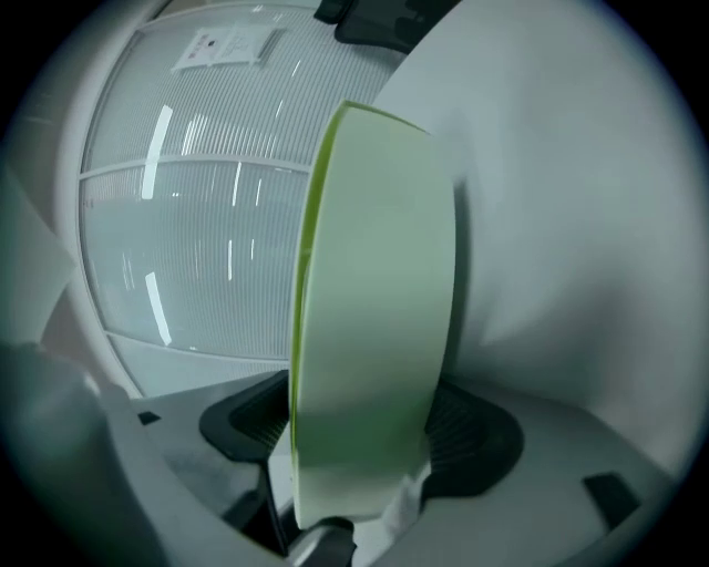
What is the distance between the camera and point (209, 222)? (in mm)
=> Somewhere near 562 mm.
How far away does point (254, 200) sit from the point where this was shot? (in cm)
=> Its depth is about 59.1 cm.
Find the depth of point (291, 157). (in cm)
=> Close to 56.3 cm.
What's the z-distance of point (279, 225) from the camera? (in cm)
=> It's roughly 66.1 cm from the lens.
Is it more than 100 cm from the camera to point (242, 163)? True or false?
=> False.
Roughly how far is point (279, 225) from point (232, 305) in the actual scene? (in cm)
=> That's roughly 46.5 cm.
